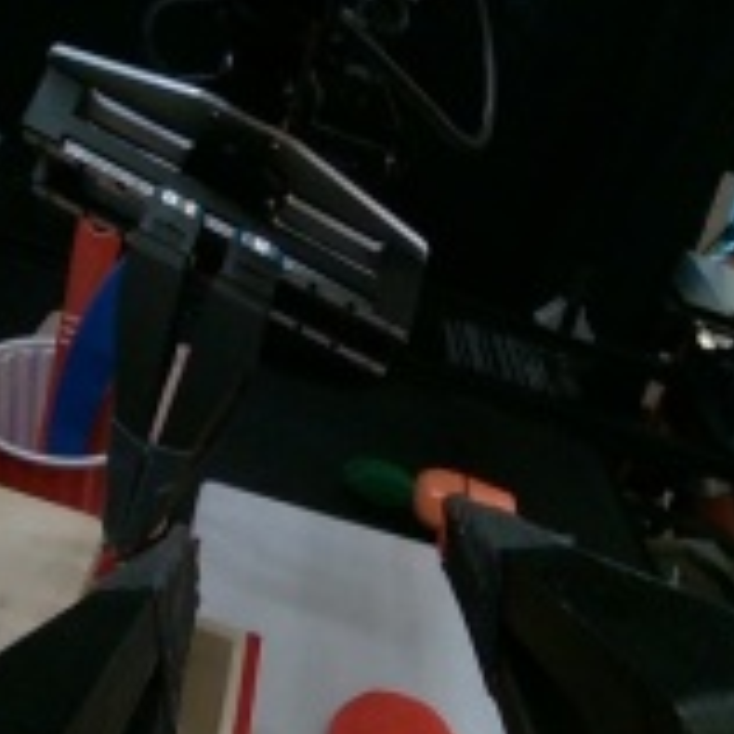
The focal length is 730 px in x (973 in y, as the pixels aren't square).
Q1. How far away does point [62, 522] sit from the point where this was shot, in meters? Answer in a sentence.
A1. The camera sees point [62, 522] at a depth of 0.28 meters.

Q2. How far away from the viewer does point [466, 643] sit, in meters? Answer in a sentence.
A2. Relative to the camera, point [466, 643] sits at a depth of 0.46 meters.

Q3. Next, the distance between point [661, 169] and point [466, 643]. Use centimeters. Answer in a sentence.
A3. Taking depth into account, point [661, 169] and point [466, 643] are 54 centimeters apart.

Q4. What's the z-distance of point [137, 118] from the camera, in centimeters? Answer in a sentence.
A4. Point [137, 118] appears at a camera distance of 25 centimeters.

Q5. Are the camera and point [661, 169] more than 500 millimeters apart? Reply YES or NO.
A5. YES

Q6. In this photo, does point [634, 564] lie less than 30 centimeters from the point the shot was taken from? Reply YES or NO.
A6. NO

